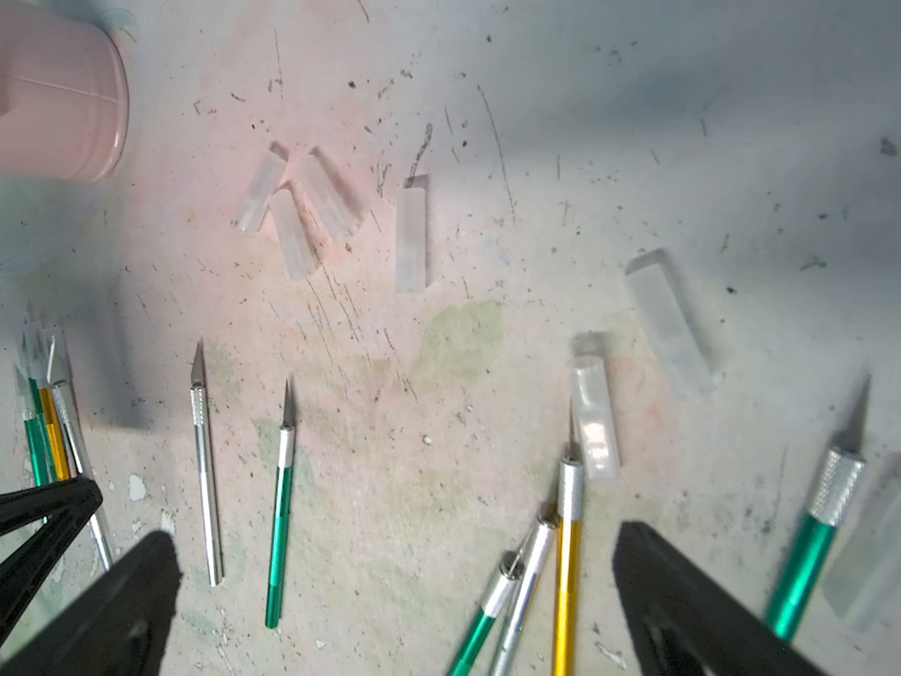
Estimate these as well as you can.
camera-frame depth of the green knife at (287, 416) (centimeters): 23.9
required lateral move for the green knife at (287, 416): left
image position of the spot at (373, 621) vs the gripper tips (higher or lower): lower
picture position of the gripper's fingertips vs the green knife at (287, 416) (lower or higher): lower
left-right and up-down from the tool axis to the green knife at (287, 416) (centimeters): left: 5.3; down: 7.6
